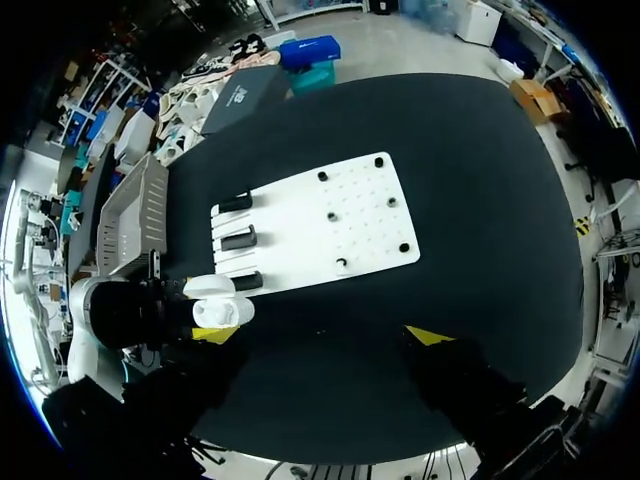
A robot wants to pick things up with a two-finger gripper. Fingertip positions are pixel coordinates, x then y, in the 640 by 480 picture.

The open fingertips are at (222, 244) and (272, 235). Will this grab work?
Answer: Yes

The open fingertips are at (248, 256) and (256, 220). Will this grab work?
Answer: Yes

